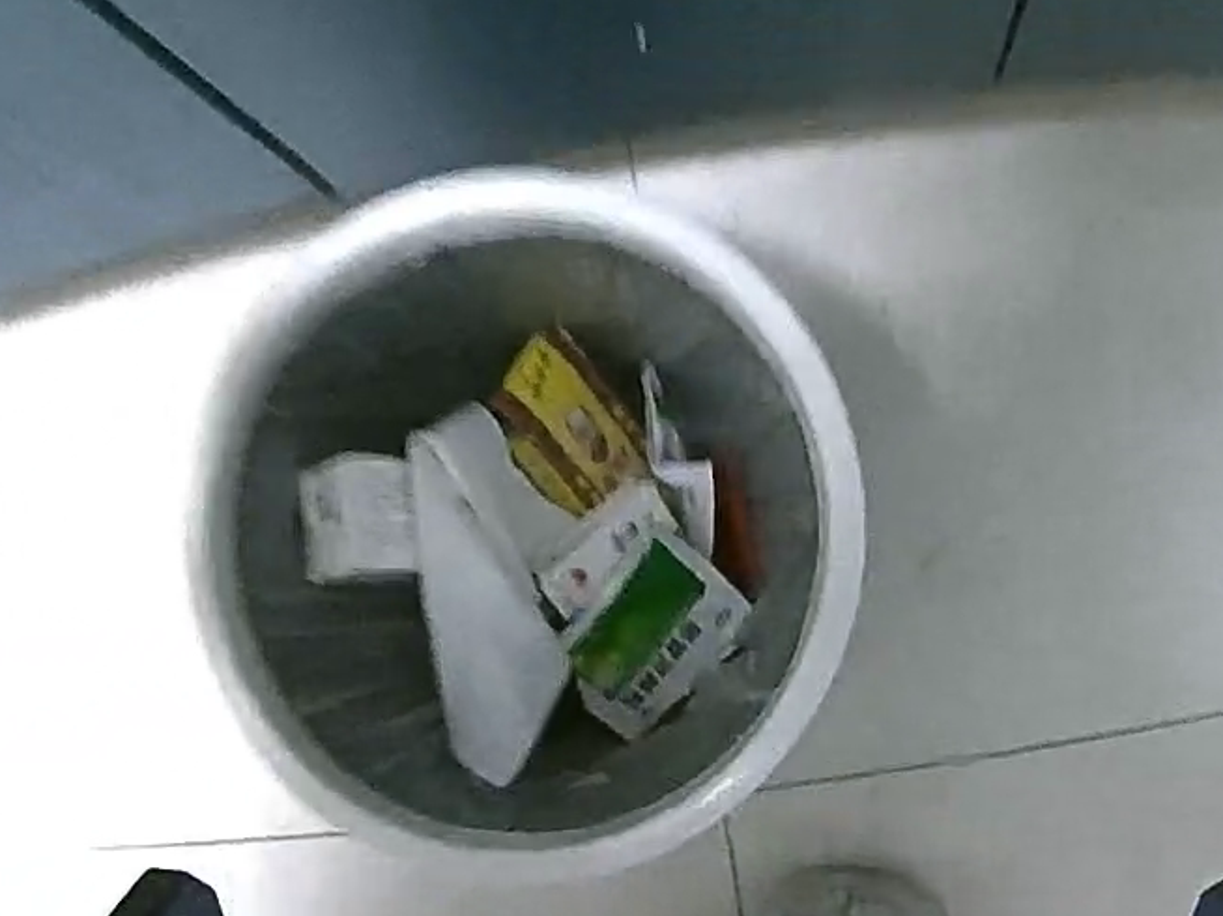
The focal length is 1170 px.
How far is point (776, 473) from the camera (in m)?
0.455
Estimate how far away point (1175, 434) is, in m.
0.618
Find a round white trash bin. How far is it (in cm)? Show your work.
Pixel: (395, 314)
Opposite edges: (508, 873), (552, 175)
Apparent size = sqrt((552 - 508)^2 + (873 - 175)^2) = 699 px
True size: about 24.4 cm
Depth = focal length * true size / apparent size = 1170 * 24.4 / 699 = 40.8 cm
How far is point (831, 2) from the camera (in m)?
0.437
